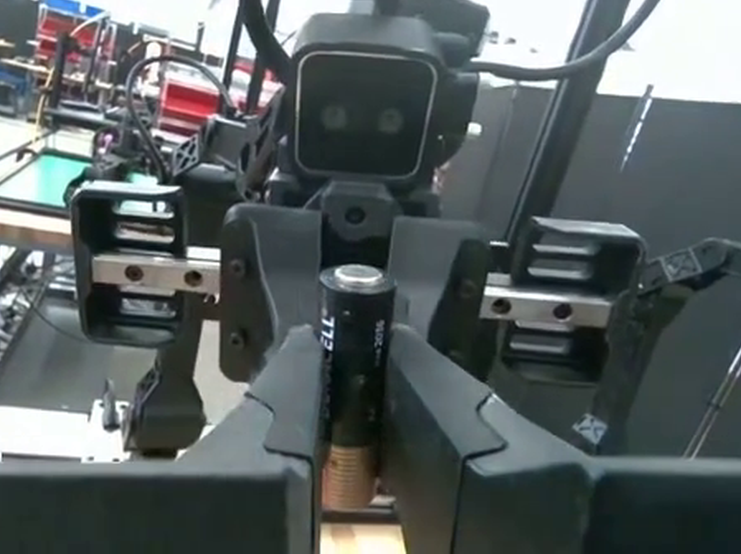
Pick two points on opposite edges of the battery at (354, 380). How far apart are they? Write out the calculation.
True size ≈ 4.5 cm
Endpoints: (351, 509), (358, 267)
Apparent size = √((358 - 351)² + (509 - 267)²) = 242 px
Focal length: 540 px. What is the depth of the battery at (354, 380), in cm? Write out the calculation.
Depth = focal length × true size / apparent size = 540 × 4.5 / 242 = 10.0 cm
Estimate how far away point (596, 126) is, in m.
2.671
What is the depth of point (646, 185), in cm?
234.5
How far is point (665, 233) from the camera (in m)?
2.204
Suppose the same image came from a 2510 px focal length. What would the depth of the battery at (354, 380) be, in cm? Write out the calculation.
Depth = focal length × true size / apparent size = 2510 × 4.5 / 242 = 46.7 cm
